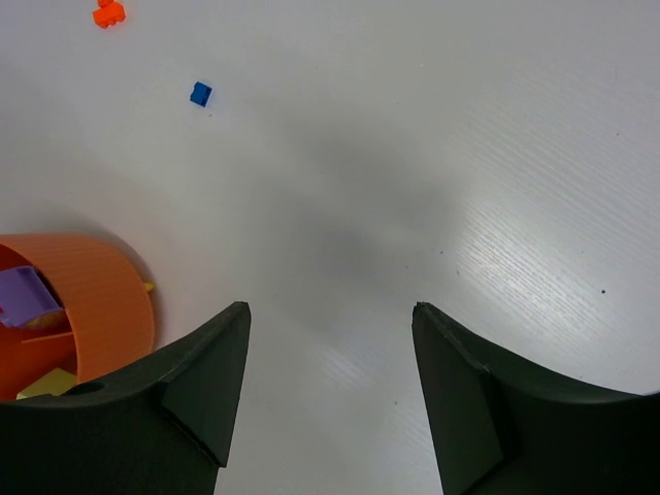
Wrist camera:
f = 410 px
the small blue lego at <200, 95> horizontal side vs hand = left
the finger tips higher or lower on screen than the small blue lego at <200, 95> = lower
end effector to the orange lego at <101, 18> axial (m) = 0.27
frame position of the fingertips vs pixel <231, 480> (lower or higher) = higher
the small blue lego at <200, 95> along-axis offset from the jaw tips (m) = 0.21
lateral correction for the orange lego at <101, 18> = left
